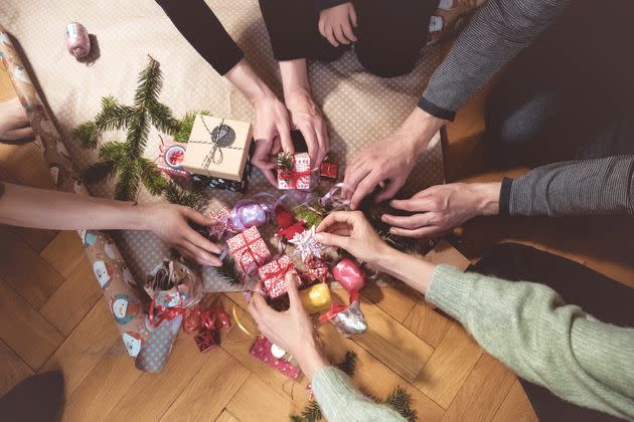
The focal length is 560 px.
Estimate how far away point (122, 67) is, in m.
1.36
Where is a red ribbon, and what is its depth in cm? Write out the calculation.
Position in the image: (338, 307)
Endpoints: (319, 321), (358, 292)
Span in pixels = √((358 − 319)² + (321 − 292)²) = 49 px
Actual span ≈ 9.7 cm
Distance = focal length × actual span / span in pixels = 560 × 9.7 / 49 = 110.9 cm
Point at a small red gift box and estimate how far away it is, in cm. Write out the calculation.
Position in the image: (249, 250)
Endpoints: (242, 232), (256, 270)
Span in pixels = √((256 − 242)² + (270 − 232)²) = 40 px
Actual span ≈ 8.6 cm
Distance = focal length × actual span / span in pixels = 560 × 8.6 / 40 = 120.4 cm
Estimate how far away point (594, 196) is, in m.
1.02
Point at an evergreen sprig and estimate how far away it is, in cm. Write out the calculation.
Position in the image: (134, 141)
Endpoints: (136, 197), (149, 57)
Span in pixels = √((149 − 136)² + (197 − 57)²) = 141 px
Actual span ≈ 32.4 cm
Distance = focal length × actual span / span in pixels = 560 × 32.4 / 141 = 128.7 cm
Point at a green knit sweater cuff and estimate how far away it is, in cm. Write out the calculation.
Position in the image: (450, 291)
Endpoints: (439, 265), (463, 323)
Span in pixels = √((463 − 439)² + (323 − 265)²) = 63 px
Actual span ≈ 10.6 cm
Distance = focal length × actual span / span in pixels = 560 × 10.6 / 63 = 94.2 cm
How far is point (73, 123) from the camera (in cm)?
133.8
